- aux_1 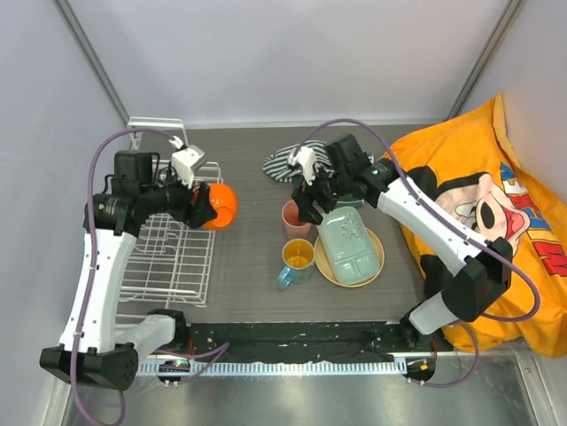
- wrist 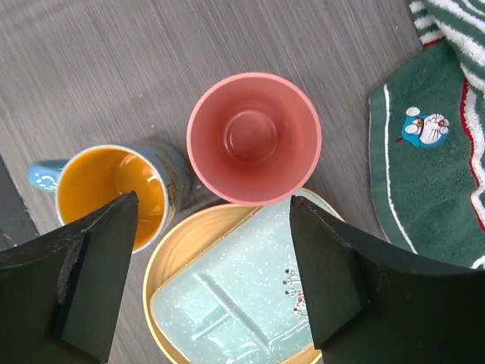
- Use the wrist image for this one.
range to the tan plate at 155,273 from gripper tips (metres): 0.22
